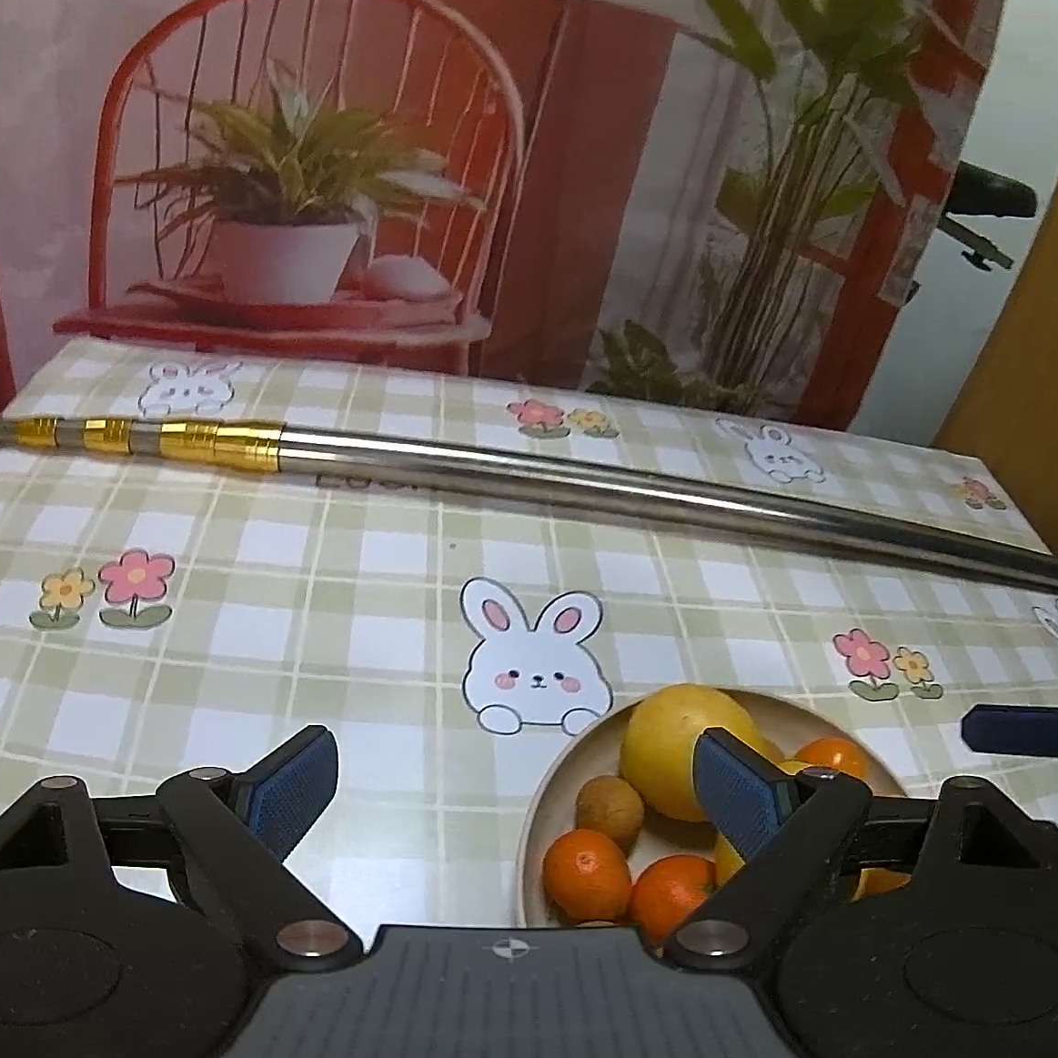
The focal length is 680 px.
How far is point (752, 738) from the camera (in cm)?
24.7
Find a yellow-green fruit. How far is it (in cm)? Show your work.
Location: (664, 726)
Edge pixels: (637, 791), (738, 704)
Apparent size = sqrt((738 - 637)^2 + (791 - 704)^2) = 133 px
Real size: about 5.2 cm
Distance from the camera = focal length * real size / apparent size = 680 * 5.2 / 133 = 26.6 cm
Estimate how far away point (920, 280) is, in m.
0.876
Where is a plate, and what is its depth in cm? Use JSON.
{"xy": [790, 726], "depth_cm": 29.6}
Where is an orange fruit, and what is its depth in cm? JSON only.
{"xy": [583, 870], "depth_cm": 21.6}
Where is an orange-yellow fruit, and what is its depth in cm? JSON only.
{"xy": [609, 804], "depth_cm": 24.5}
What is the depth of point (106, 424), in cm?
35.9
